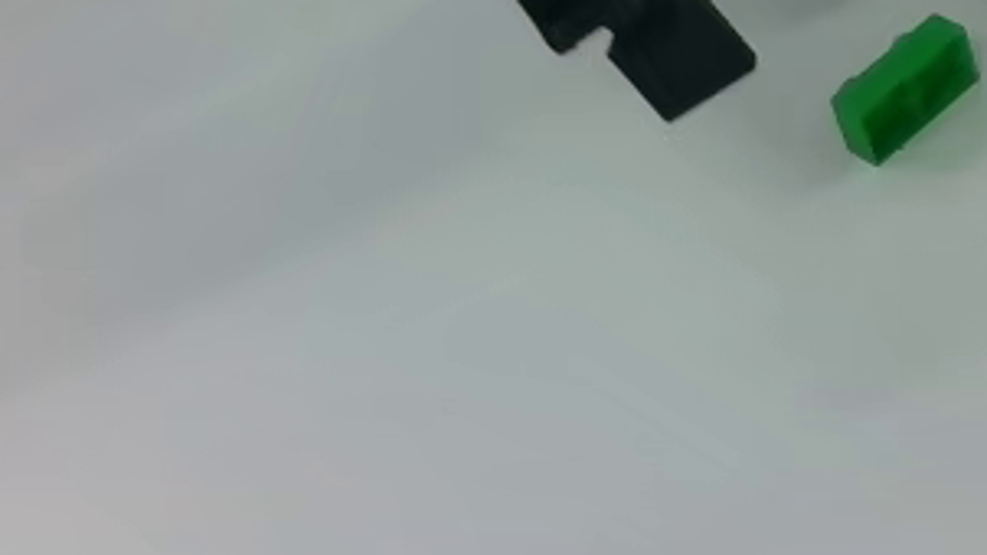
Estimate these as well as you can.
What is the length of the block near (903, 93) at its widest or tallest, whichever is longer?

Roughly 3.4 centimeters

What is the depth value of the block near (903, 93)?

Roughly 41.1 centimeters

